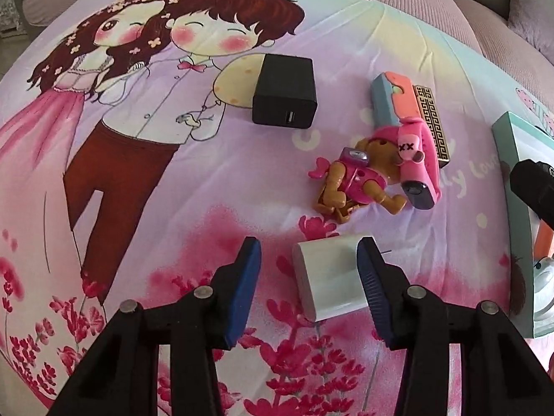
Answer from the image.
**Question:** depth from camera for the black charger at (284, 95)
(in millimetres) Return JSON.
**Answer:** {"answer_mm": 159}

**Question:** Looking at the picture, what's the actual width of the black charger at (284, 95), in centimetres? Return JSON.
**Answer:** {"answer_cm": 4.1}

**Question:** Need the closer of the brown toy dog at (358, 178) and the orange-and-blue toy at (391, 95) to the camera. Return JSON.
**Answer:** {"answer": "brown toy dog"}

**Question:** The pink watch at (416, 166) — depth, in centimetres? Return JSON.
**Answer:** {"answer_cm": 14.0}

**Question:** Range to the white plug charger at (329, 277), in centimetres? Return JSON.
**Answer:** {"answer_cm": 12.4}

